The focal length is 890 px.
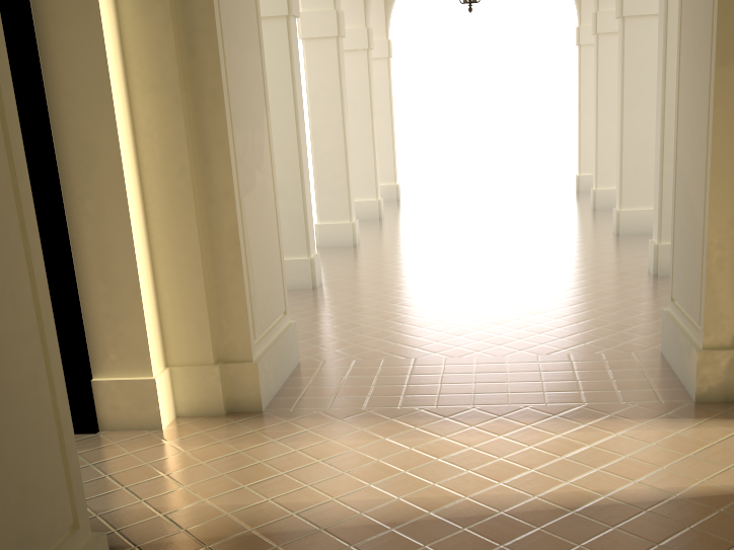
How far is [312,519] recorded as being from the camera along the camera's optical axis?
17.3ft

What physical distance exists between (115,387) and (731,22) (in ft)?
17.4

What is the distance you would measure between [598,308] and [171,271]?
206 inches

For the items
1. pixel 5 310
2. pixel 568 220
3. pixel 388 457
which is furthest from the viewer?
pixel 568 220

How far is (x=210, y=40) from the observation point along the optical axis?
22.7ft

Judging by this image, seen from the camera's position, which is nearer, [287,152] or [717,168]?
[717,168]

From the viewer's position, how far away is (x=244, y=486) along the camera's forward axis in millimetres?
5842

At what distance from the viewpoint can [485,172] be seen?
31.4 metres

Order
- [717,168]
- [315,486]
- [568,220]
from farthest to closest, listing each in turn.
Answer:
[568,220], [717,168], [315,486]

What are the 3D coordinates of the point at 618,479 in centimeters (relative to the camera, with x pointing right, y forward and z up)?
(161, 552, -131)

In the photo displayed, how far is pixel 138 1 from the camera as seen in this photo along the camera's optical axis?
683 centimetres

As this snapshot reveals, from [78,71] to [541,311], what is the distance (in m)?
5.75

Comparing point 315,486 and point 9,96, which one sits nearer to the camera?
point 9,96

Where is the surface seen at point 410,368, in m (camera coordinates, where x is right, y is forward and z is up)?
(0.41, 8.33, -0.88)

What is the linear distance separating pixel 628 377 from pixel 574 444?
5.47ft

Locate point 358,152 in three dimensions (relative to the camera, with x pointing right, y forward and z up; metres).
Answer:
(-0.17, 19.82, 2.64)

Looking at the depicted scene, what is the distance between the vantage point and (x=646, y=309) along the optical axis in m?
10.0

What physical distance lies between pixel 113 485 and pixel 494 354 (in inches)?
158

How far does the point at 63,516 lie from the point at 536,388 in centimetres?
445

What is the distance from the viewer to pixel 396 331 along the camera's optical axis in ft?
32.0

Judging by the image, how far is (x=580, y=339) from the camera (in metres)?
8.93

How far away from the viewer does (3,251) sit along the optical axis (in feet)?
12.4
